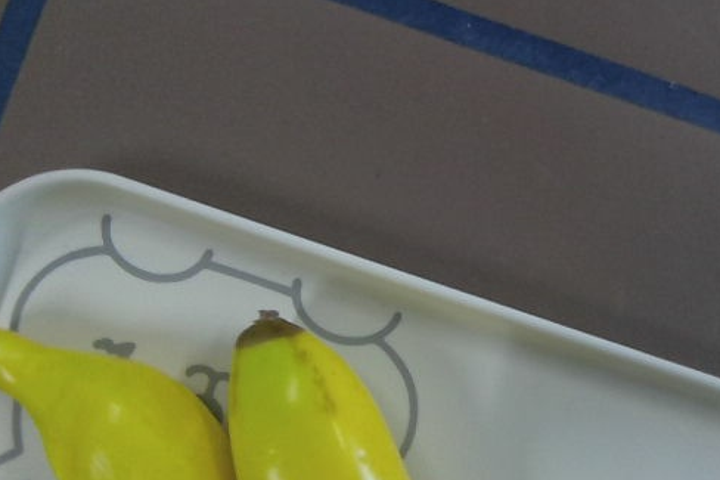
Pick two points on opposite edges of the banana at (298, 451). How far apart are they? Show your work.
Actual size ~ 3.6 cm
Edge pixels: (235, 470), (387, 426)
Size in the image = sqrt((387 - 235)**2 + (470 - 426)**2) = 158 px
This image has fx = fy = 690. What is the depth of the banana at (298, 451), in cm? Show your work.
Depth = focal length * actual size / size in the image = 690 * 3.6 / 158 = 15.7 cm
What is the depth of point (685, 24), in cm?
20.0
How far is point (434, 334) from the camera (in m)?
0.19
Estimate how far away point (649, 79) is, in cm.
19.9
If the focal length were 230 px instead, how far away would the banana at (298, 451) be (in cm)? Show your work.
Depth = focal length * actual size / size in the image = 230 * 3.6 / 158 = 5.2 cm
